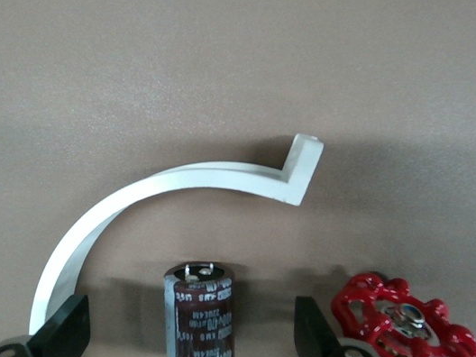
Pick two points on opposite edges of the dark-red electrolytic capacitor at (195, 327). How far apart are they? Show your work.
Physical span ~ 2.7 cm
Edge pixels: (165, 328), (232, 327)
Apparent span = sqrt((232 - 165)**2 + (328 - 327)**2) = 67 px
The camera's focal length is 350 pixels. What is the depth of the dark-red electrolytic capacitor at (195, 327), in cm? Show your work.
Distance = focal length * physical span / apparent span = 350 * 2.7 / 67 = 14.1 cm
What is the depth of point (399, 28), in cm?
14.6
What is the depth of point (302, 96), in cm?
15.3
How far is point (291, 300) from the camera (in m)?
0.162
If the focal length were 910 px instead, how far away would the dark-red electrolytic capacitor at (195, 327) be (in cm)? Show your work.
Distance = focal length * physical span / apparent span = 910 * 2.7 / 67 = 36.7 cm
